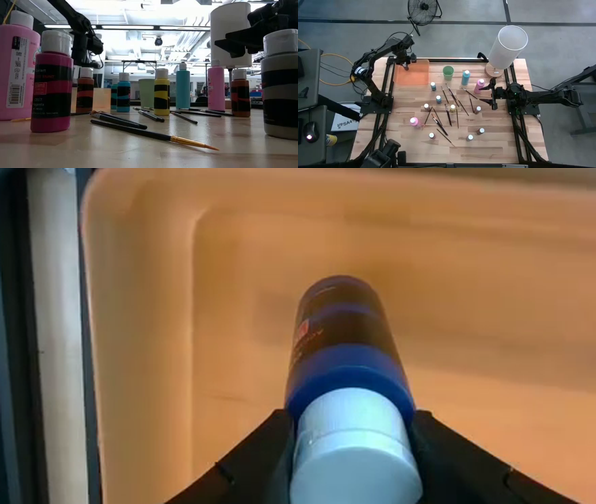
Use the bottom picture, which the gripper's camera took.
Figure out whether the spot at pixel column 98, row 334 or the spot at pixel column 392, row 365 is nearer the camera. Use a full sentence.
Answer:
Of the spot at pixel column 392, row 365 and the spot at pixel column 98, row 334, the lower depth value goes to the spot at pixel column 392, row 365.
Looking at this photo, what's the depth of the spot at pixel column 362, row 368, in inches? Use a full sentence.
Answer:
The range from the camera to the spot at pixel column 362, row 368 is 3.8 in.
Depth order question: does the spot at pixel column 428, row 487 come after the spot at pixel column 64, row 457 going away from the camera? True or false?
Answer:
False.
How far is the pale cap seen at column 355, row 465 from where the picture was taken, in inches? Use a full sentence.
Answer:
The camera is separated from the pale cap seen at column 355, row 465 by 3.1 in.
